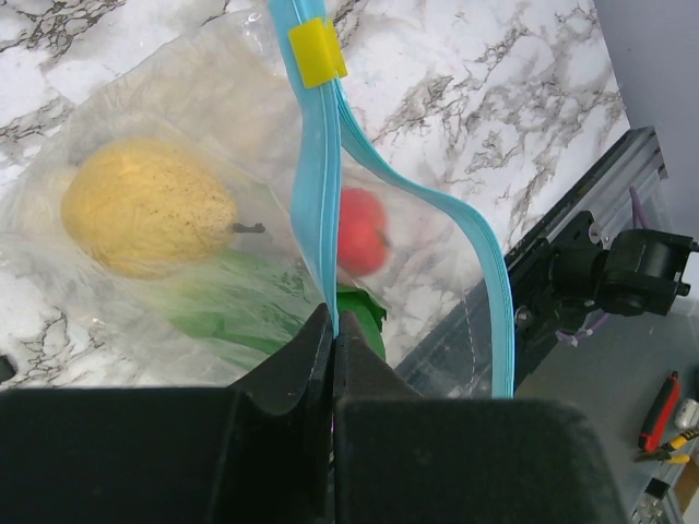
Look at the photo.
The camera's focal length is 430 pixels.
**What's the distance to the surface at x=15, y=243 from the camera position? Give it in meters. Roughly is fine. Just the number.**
0.27

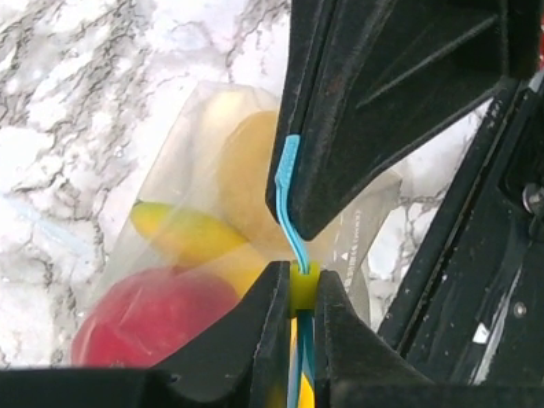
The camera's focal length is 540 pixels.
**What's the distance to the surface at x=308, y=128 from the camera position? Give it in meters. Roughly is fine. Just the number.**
0.14

